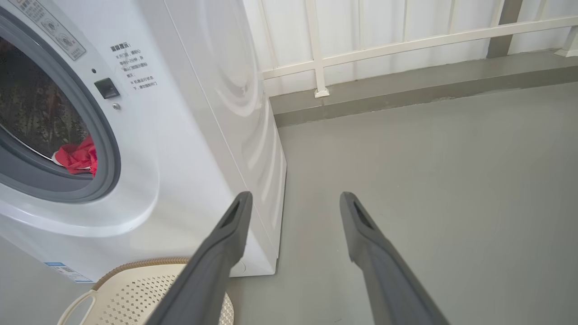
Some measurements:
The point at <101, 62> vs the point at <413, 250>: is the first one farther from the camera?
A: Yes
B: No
B
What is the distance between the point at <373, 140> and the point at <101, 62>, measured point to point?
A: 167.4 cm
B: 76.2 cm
B
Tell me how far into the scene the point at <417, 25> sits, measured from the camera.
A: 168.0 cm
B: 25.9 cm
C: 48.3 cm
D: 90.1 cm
D
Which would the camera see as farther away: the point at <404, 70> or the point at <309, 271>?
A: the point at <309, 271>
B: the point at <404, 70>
B
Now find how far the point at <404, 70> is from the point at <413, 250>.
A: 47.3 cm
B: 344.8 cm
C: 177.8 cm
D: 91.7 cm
D
